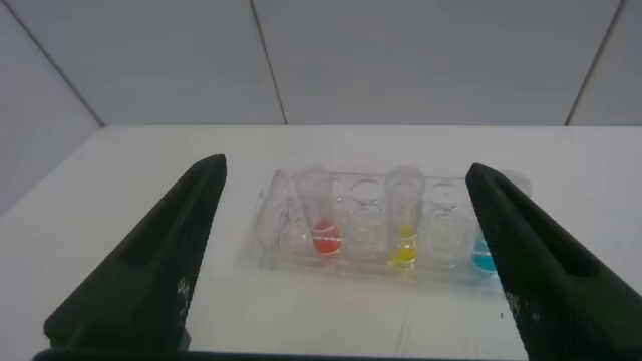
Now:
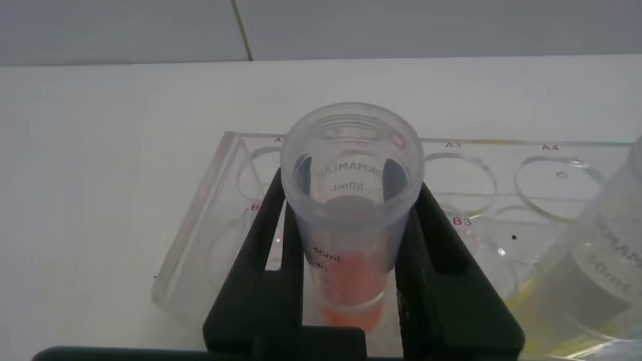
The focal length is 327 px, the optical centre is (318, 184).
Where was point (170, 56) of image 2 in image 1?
[241, 119]
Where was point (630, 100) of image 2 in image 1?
[503, 154]
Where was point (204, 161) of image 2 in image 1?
[261, 182]
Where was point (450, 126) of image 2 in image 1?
[400, 166]
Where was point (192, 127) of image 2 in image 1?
[254, 163]
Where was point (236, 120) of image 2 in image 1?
[279, 159]
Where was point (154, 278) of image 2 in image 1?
[238, 239]
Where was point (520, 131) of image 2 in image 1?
[437, 170]
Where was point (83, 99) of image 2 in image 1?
[188, 143]
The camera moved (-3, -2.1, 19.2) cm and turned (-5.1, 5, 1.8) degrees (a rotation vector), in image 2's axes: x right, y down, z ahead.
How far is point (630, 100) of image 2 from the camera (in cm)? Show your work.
Match in image 1: (503, 154)
Lens distortion: small
Corrected for the turn = (503, 154) rotated by (5.1, -5, -1.8) degrees = (468, 121)
Parallax in x = 468 − 630 = -162 px
Pixels from centre = 468 − 318 = 150 px
Depth = (focal length × move right − pixels from centre × move ahead) ÷ parallax = (327 × (-3) − 150 × 19.2) ÷ (-162) = (-981 − 2880) ÷ (-162) = -3861 ÷ (-162) = 23.8 cm
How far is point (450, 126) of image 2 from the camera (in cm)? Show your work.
Match in image 1: (400, 166)
Lens distortion: small
Corrected for the turn = (400, 166) rotated by (5.1, -5, -1.8) degrees = (370, 135)
Parallax in x = 370 − 450 = -80 px
Pixels from centre = 370 − 318 = 52 px
Depth = (focal length × move right − pixels from centre × move ahead) ÷ parallax = (327 × (-3) − 52 × 19.2) ÷ (-80) = (-981 − 998.4) ÷ (-80) = -1979.4 ÷ (-80) = 24.7 cm
